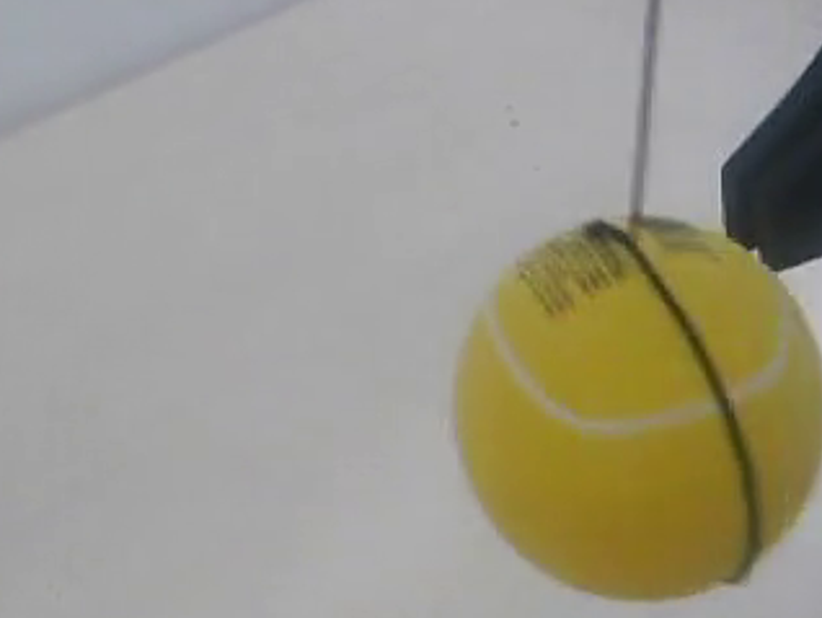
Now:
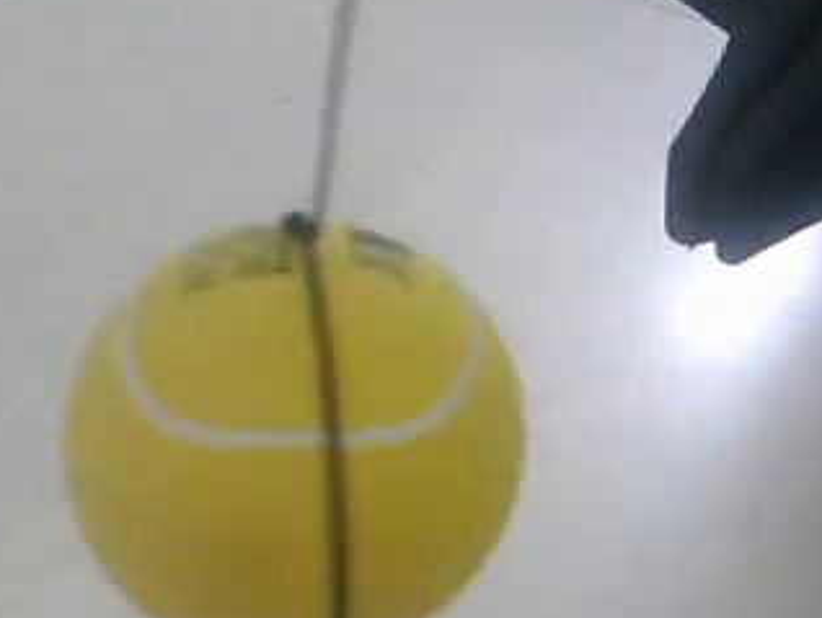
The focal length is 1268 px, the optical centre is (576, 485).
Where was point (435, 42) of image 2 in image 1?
[660, 51]
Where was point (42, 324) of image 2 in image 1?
[288, 335]
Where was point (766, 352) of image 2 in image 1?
out of view
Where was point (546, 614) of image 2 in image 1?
out of view
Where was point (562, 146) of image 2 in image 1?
hidden
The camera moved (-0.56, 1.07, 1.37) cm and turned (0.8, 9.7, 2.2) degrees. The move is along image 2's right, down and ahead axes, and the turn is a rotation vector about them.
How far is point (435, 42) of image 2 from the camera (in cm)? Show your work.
In image 1: (660, 51)
Lens distortion: small
Without the rotation = (660, 51) rotated by (-0.8, -9.7, -2.2) degrees = (428, 70)
Disparity in y = 70 - 42 = 28 px
Pixels from centre = 70 - 485 = -415 px
Depth = (focal length * move down - pixels from centre * move ahead) / disparity = (1268 * 1.07 - (-415) * 1.37) / 28 = (1356.76 - (-568.55)) / 28 = 1925.31 / 28 = 68.8 cm
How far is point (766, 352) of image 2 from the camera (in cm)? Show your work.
In image 1: out of view, so can't triangulate
Depth ≈ 47.9 cm
